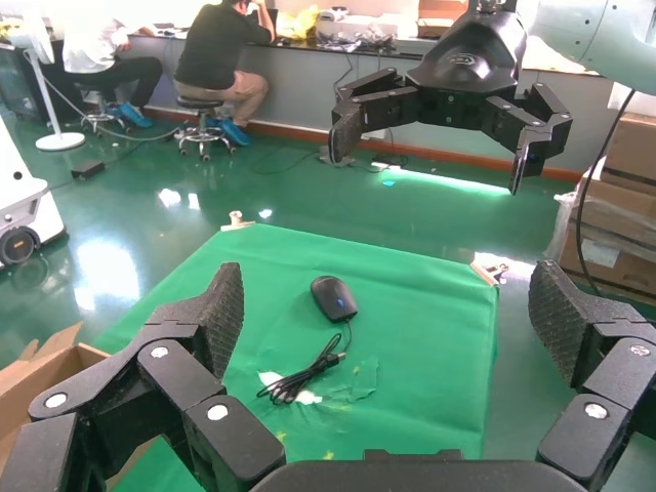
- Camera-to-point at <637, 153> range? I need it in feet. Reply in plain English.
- The depth is 5.4 feet.
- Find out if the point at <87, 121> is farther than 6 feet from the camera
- yes
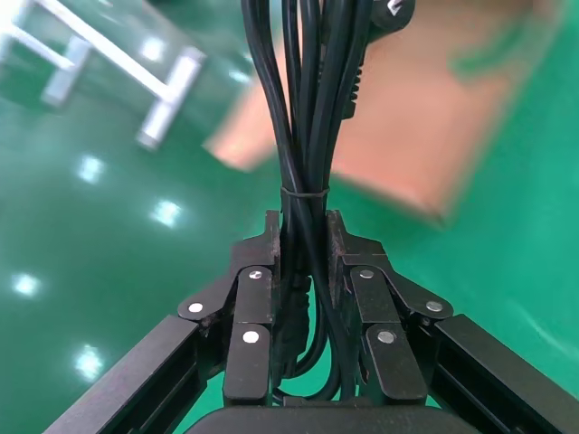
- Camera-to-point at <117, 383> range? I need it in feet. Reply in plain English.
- The depth is 0.3 feet.
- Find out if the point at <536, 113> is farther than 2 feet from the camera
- no
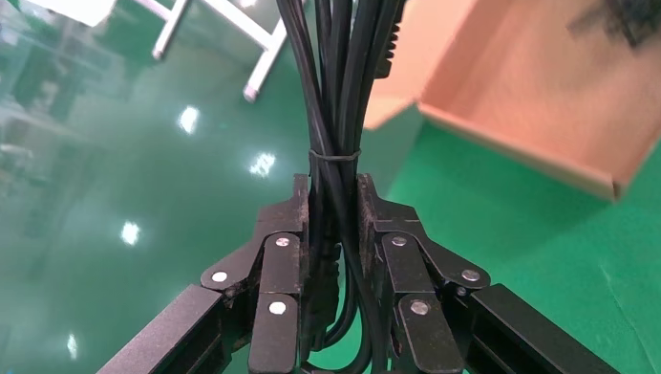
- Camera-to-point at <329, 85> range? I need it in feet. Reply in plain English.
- The depth is 0.5 feet.
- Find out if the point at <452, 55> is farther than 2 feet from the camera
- no
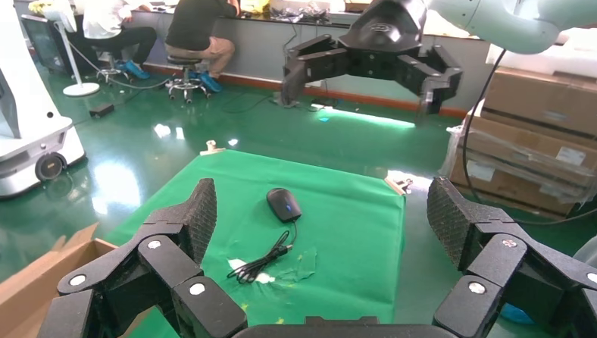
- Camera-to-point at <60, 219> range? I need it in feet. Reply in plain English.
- The depth is 6.0 feet.
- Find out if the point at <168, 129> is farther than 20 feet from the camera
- no
